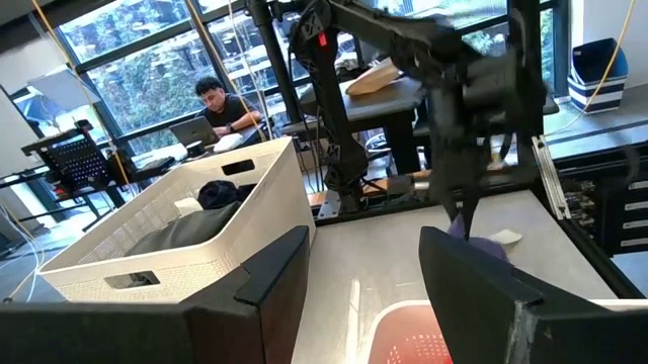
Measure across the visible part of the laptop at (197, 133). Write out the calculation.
True size ≈ 26.8 cm
Endpoints: (178, 140), (212, 128)
Apparent size = √((212 - 178)² + (140 - 128)²) = 36 px
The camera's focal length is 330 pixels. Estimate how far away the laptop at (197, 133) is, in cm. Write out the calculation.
Depth = focal length × true size / apparent size = 330 × 26.8 / 36 = 245.7 cm
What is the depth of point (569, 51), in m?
2.722
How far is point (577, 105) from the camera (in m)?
2.752
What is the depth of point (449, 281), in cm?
8.2
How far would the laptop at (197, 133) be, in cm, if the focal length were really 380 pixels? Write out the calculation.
Depth = focal length × true size / apparent size = 380 × 26.8 / 36 = 282.9 cm
